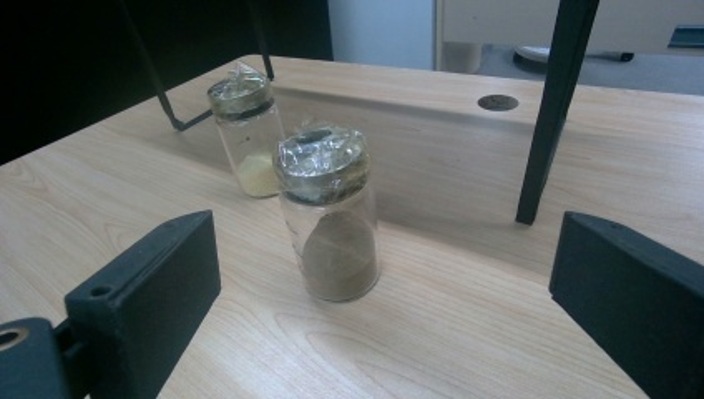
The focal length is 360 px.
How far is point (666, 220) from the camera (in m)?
0.35
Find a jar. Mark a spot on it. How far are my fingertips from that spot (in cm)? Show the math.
Where the fingertips would meet: pixel (380, 221), depth ≈ 11.2 cm
Jar: pixel (241, 95), depth ≈ 38.9 cm
Forward = object depth - fingertip depth = 38.9 - 11.2 = 27.7 cm
Right of the fingertips ≈ -12.7 cm
Down from the fingertips ≈ -11.9 cm
Distance = √(forward² + right² + down²) = √(27.7² + (-12.7)² + (-11.9)²) = 32.7 cm
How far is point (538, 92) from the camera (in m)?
0.62
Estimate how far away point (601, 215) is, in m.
0.37
